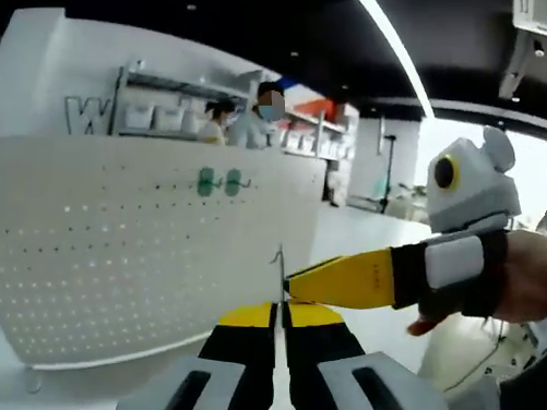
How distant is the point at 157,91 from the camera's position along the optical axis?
220.9 cm

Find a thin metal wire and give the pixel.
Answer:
[282,268]

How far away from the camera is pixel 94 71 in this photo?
1.63 metres

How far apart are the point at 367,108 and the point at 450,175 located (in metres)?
5.73

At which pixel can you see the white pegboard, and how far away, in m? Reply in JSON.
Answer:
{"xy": [119, 242], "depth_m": 0.262}

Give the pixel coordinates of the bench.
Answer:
[0, 361]

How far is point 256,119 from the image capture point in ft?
5.33

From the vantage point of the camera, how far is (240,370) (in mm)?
53

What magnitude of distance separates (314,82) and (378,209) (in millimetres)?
2906

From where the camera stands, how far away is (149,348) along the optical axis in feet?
1.04

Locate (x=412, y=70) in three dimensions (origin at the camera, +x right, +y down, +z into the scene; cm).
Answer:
(197.2, -187.7, 244.3)

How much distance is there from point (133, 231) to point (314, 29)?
305.9 centimetres

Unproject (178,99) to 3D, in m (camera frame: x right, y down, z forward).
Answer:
(-1.155, -1.258, 2.435)

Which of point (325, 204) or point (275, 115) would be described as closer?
point (275, 115)

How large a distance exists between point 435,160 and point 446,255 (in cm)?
9.7

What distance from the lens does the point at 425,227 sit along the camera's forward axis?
1.52 metres

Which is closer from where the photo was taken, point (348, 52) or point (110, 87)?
point (110, 87)

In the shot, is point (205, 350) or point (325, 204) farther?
point (325, 204)

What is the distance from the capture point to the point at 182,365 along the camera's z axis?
5.3 cm

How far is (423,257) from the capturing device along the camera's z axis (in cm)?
8.7
